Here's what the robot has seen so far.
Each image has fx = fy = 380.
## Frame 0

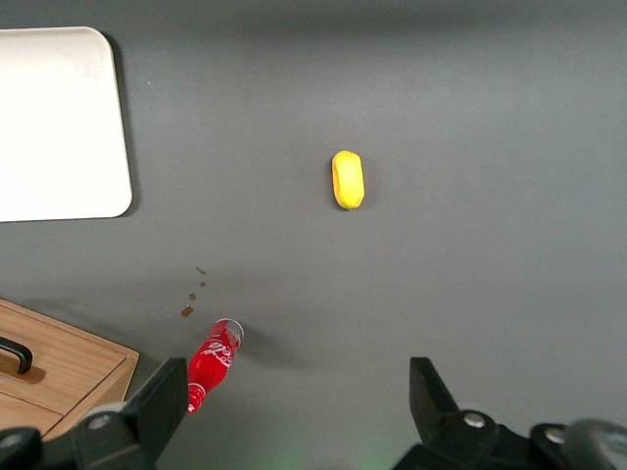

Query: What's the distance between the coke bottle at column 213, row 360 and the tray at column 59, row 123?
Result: 41.4cm
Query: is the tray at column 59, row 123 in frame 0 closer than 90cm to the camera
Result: yes
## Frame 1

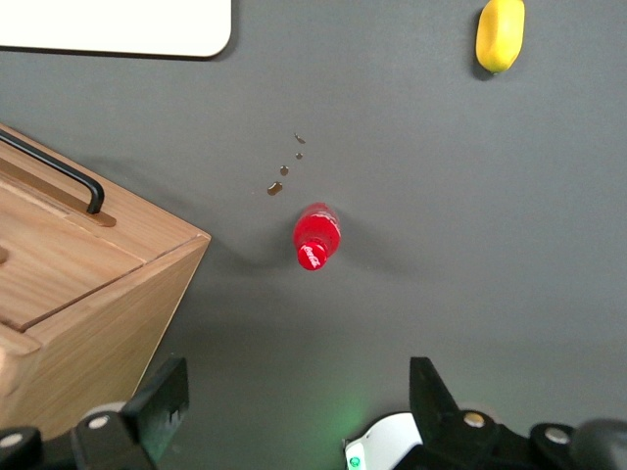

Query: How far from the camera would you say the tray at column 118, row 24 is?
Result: 46.8cm
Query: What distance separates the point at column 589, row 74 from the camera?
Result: 47.5cm
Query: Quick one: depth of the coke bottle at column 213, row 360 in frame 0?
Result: 50.1cm
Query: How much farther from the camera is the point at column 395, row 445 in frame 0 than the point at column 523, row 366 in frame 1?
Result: 10.0cm
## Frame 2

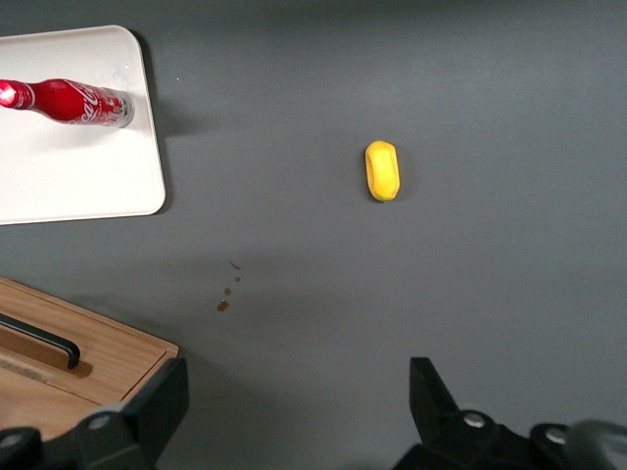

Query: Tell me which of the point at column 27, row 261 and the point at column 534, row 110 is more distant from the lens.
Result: the point at column 27, row 261
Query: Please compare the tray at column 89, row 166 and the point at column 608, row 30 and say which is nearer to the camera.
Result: the point at column 608, row 30
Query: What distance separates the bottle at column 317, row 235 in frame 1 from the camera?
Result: 37.3cm
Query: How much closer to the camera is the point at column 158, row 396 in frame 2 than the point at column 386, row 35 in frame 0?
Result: 41.4cm
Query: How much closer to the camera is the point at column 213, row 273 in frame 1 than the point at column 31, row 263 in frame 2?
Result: 8.5cm
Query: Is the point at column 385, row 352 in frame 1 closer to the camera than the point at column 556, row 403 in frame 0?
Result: yes
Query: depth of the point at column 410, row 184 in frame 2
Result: 55.2cm
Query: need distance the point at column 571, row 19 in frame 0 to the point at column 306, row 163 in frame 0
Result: 42.8cm
